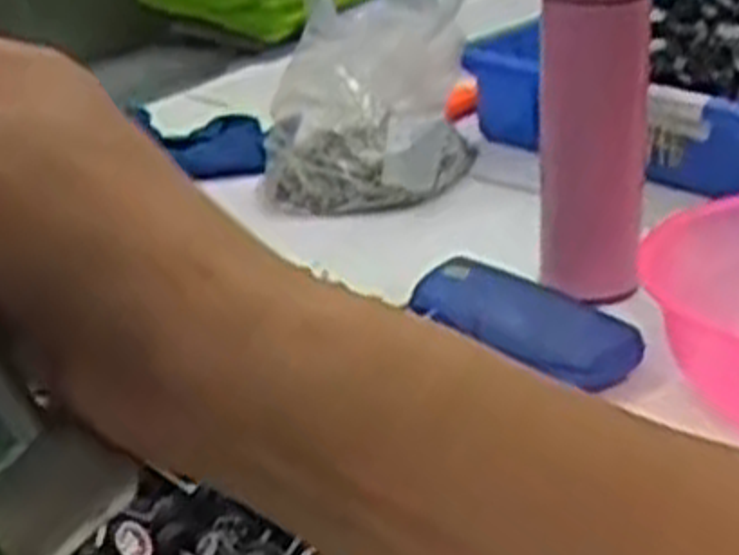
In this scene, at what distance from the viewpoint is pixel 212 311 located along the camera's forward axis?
0.871 feet

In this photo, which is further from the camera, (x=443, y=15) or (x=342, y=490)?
(x=443, y=15)

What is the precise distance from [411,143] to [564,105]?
0.19 metres

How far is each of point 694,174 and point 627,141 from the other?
0.710 feet

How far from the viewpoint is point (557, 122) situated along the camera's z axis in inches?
34.04

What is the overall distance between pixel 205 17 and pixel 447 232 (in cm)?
149.2

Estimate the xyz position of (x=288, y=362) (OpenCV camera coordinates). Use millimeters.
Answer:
(-16, 17, 266)

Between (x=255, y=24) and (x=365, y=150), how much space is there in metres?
1.59

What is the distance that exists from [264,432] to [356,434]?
19mm

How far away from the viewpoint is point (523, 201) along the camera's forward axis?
1.09 metres

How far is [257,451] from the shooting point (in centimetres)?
27.3

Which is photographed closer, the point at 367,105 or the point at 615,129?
the point at 615,129

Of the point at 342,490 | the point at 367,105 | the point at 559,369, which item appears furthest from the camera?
the point at 367,105

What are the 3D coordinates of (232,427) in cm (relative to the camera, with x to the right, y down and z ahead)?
(-2.8, 3.0, 27.1)

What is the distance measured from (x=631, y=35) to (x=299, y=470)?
599 mm

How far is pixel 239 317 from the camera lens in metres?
0.27

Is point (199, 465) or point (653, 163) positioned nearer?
point (199, 465)

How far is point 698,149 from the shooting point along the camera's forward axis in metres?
1.02

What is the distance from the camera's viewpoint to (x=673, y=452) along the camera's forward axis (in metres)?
0.29

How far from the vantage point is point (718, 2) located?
4.547 feet

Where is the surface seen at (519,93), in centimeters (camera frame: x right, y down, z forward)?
(12.1, -14.9, 108.8)

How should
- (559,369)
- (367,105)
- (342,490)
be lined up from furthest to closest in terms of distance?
1. (367,105)
2. (559,369)
3. (342,490)

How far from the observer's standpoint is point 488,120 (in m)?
1.14
